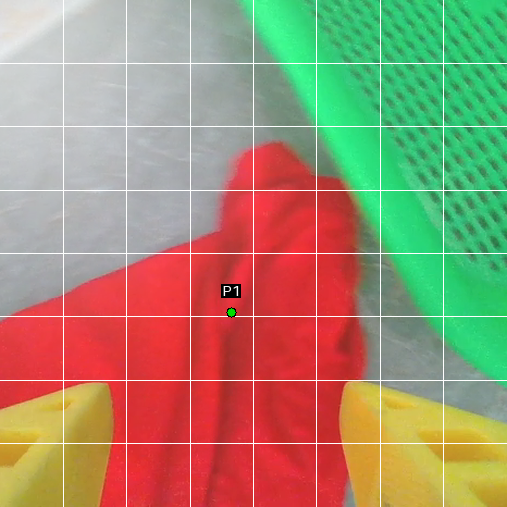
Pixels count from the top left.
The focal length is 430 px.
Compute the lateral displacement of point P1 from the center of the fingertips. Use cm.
The sideways correction needed to align the end effector with point P1 is 0.4 cm to the right.
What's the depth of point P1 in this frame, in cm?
The range from the camera to point P1 is 24.6 cm.
